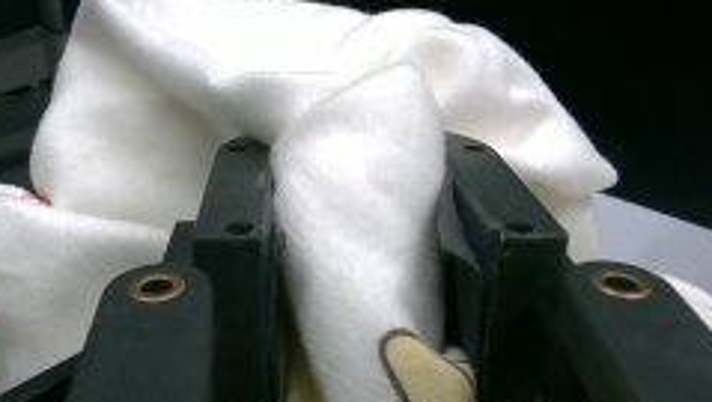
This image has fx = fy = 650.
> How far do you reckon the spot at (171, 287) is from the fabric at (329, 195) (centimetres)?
2.7 centimetres
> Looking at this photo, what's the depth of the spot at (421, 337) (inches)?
3.4 inches
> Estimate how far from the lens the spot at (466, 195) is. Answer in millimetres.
92 millimetres
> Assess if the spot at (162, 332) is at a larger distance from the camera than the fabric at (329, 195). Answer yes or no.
No
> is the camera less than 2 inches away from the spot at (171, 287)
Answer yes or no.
No
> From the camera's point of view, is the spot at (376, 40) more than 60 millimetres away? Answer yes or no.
Yes
